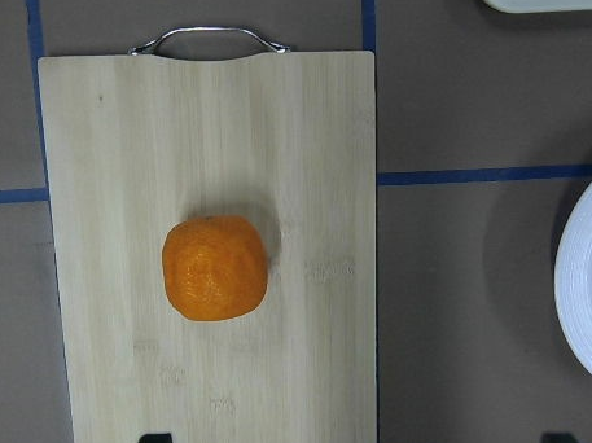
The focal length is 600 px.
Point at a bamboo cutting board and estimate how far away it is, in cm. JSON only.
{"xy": [159, 141], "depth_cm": 43.7}
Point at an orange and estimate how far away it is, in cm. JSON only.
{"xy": [214, 257], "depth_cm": 38.6}
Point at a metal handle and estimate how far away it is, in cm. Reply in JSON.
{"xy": [148, 49], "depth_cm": 43.5}
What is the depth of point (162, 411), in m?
0.47
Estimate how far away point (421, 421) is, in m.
0.50
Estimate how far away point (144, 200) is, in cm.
44.3
